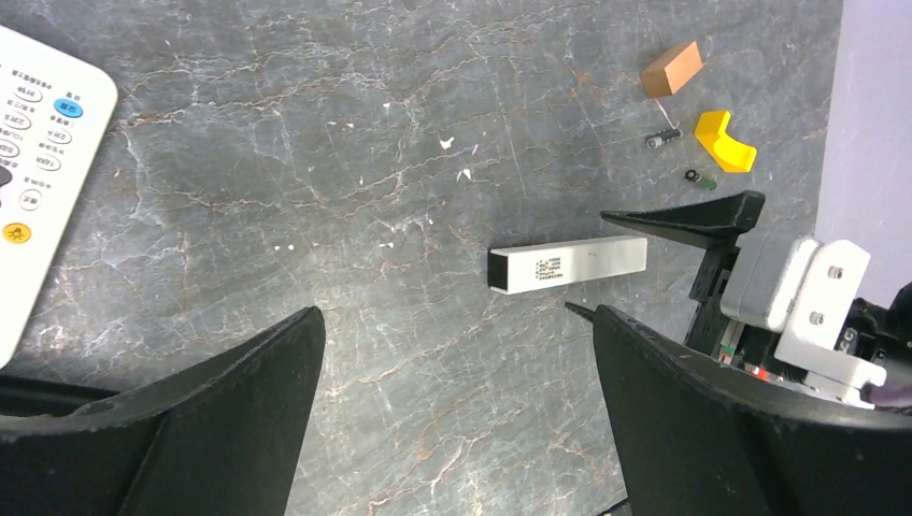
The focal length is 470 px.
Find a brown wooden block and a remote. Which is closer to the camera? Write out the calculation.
Brown wooden block: pixel (675, 67), depth ≈ 38.3 cm
Remote: pixel (58, 94), depth ≈ 18.1 cm
Depths: 18.1 < 38.3
Closer: remote
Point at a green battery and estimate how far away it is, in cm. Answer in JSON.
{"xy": [692, 174], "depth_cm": 45.2}
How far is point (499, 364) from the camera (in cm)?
35.5
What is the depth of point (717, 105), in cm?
46.8
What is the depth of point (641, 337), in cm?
11.3
